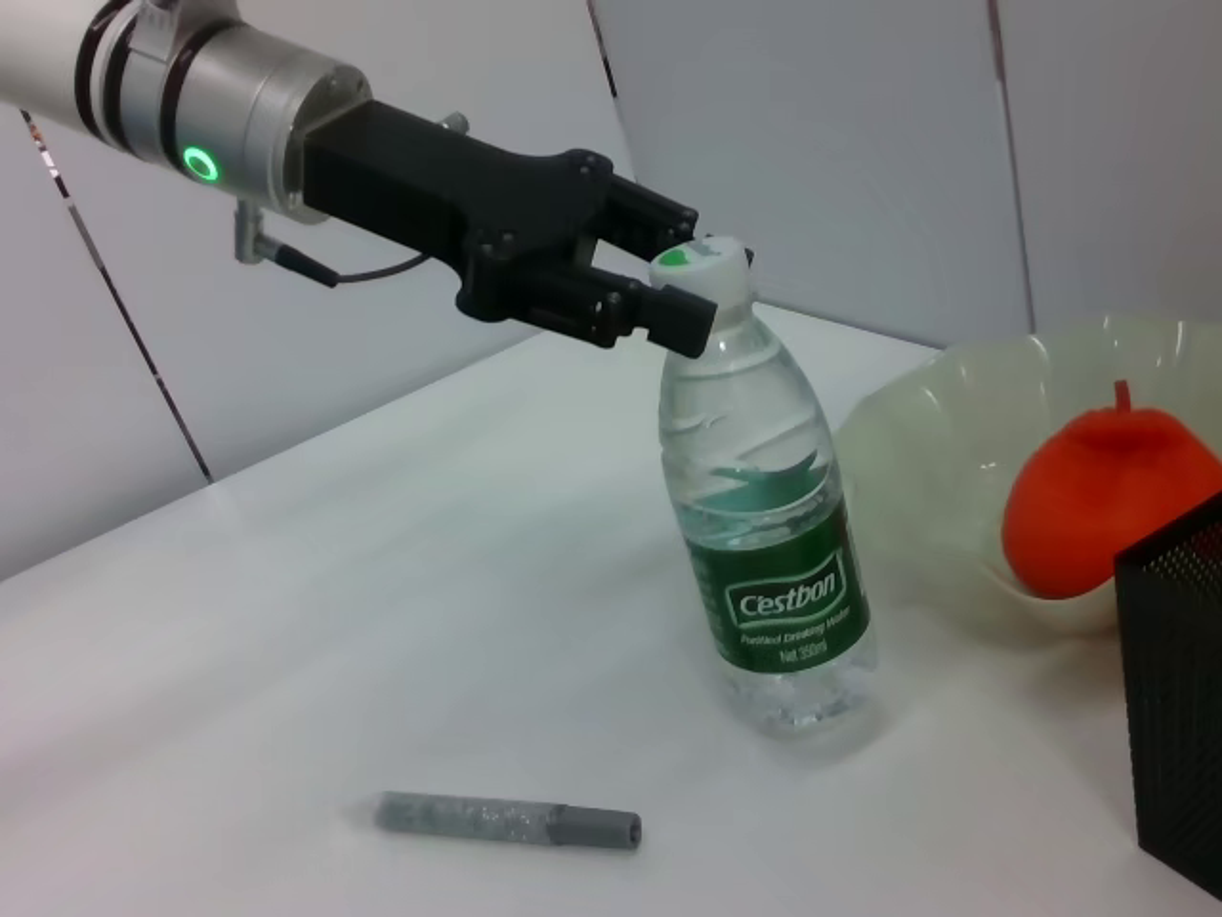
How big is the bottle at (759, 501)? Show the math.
Real size: about 18.4 cm
Endpoints: (695, 243), (816, 727)
Size in pixels = sqrt((816 - 695)^2 + (727 - 243)^2) = 499 px
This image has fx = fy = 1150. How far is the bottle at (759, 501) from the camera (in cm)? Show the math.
Distance from the camera = focal length * real size / size in pixels = 1150 * 18.4 / 499 = 42.4 cm
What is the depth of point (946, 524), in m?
0.54
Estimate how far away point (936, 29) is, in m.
0.61
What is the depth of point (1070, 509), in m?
0.45
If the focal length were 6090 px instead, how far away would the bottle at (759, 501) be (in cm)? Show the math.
Distance from the camera = focal length * real size / size in pixels = 6090 * 18.4 / 499 = 224.6 cm
